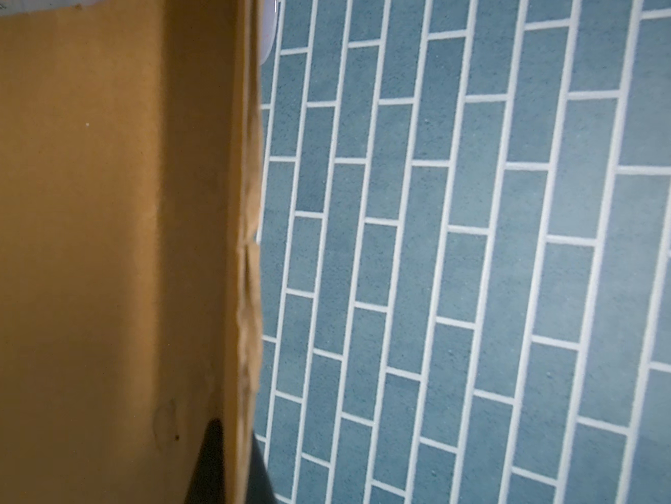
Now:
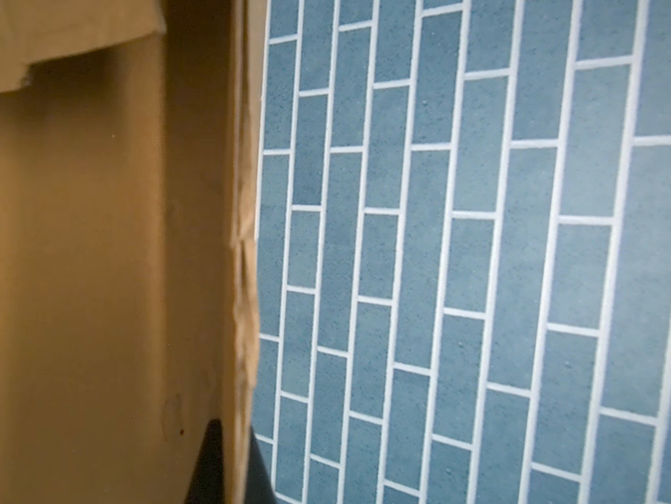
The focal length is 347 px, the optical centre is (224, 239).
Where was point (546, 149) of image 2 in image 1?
[537, 172]
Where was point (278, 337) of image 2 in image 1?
[275, 339]
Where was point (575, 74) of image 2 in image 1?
[567, 104]
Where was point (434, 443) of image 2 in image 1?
[421, 446]
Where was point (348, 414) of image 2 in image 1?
[340, 415]
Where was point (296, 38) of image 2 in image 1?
[307, 51]
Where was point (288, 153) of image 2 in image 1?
[294, 161]
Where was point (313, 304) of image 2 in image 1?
[311, 308]
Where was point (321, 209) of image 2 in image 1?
[323, 216]
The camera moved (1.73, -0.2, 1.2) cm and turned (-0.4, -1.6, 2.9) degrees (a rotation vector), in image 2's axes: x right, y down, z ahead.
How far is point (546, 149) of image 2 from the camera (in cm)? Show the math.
In image 1: (537, 172)
Lens distortion: small
Without the rotation = (537, 172) rotated by (0.4, 1.6, -2.9) degrees = (552, 151)
Shift in x = 552 - 546 = 6 px, too small to triangulate
Estimated depth ≈ 31.5 cm
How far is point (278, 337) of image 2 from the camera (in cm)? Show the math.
In image 1: (275, 339)
Lens distortion: small
Without the rotation = (275, 339) rotated by (0.4, 1.6, -2.9) degrees = (290, 334)
Shift in x = 290 - 278 = 12 px
Pixels from centre = 290 - 224 = 66 px
Depth = (focal length · move right - pixels from centre · move ahead) / shift = (347 · 1.73 - 66 · 1.2) / 12 = (600.31 - 79.2) / 12 = 521.11 / 12 = 43.4 cm
